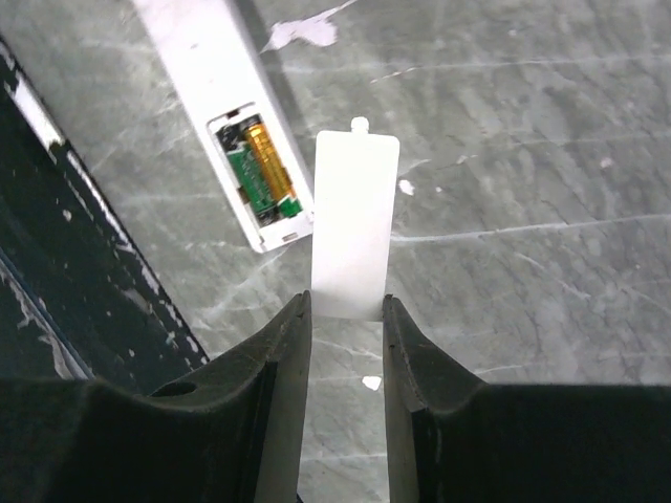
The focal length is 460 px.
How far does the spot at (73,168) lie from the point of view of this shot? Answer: 22.5 cm
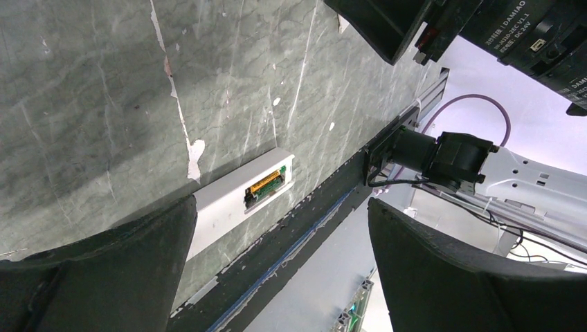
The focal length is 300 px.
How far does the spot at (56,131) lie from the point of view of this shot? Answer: 13.2 cm
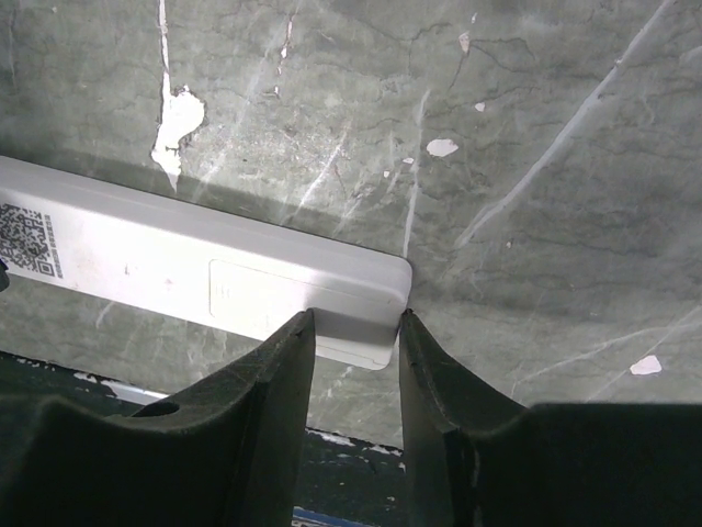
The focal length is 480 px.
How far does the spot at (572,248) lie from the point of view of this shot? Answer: 14.5 cm
